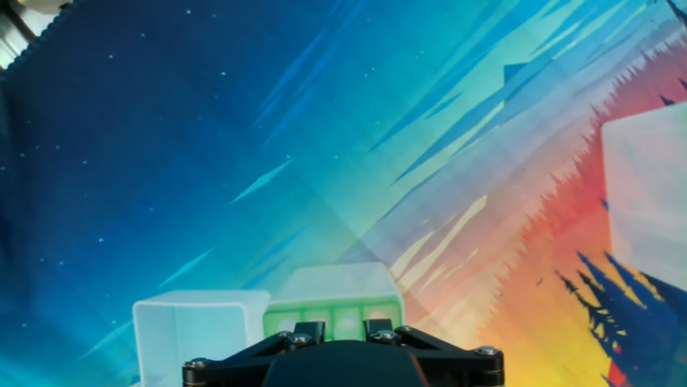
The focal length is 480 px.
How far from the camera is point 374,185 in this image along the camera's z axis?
420 millimetres

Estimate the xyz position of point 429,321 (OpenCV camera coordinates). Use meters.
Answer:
(0.072, 0.107, 0.427)

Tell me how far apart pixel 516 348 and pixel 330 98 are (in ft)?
0.896

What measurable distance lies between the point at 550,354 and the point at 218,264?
302 millimetres

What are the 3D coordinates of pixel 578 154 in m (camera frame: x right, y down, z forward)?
(0.197, -0.040, 0.416)

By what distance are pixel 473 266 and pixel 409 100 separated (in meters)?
0.154

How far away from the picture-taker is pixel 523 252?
0.423m

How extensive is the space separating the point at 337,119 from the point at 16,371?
362 mm

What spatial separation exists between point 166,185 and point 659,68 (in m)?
0.432

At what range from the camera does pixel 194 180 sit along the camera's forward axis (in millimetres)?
422

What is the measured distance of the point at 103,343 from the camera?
0.431 meters

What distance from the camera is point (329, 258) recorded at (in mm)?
425

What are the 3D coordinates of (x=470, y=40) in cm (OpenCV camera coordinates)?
(10.4, -13.5, 41.1)

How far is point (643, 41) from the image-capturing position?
40.8cm

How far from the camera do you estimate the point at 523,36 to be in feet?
1.344

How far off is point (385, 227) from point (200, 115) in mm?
187

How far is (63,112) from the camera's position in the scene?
420mm

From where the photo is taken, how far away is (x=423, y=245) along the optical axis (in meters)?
0.423
